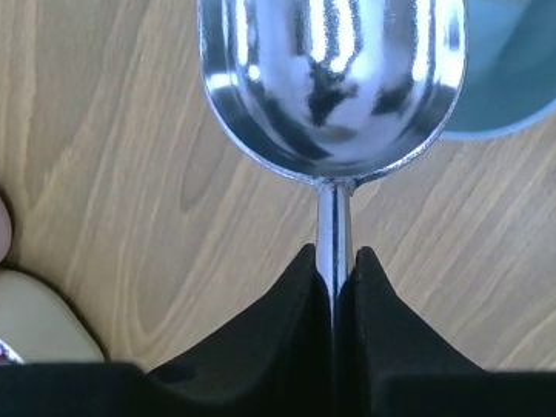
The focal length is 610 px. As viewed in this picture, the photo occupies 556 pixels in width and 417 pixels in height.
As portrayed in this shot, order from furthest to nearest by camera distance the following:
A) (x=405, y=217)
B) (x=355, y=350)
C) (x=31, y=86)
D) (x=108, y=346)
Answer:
(x=108, y=346) > (x=31, y=86) > (x=405, y=217) > (x=355, y=350)

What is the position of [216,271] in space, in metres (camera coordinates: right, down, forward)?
(-0.029, 0.030, 0.301)

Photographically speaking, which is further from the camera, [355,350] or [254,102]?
[254,102]

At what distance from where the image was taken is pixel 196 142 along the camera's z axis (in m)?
0.26

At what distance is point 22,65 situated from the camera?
0.27 m

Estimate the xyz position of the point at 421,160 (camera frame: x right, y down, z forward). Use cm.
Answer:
(5.5, -1.8, 22.7)

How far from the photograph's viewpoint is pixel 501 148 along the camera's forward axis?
212 millimetres

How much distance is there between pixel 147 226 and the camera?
0.987 ft

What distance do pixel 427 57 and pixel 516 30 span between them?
88mm

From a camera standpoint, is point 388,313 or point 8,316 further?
point 8,316

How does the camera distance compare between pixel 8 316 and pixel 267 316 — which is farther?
pixel 8 316

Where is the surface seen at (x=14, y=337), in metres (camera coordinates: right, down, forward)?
(-0.128, 0.063, 0.320)

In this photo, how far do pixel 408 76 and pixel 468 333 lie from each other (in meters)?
0.18

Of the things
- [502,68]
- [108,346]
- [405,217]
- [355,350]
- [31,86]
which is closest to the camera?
[355,350]

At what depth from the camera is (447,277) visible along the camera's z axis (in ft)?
0.83

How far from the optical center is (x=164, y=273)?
1.035 feet

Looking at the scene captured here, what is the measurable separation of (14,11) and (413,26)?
0.20 metres

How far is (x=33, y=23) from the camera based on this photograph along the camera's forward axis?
0.26 metres

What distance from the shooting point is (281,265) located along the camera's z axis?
0.28 m

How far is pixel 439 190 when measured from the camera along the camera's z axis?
0.759 feet

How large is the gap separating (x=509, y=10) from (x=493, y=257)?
10.3cm

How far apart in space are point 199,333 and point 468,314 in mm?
145

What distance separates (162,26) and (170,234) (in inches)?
4.05
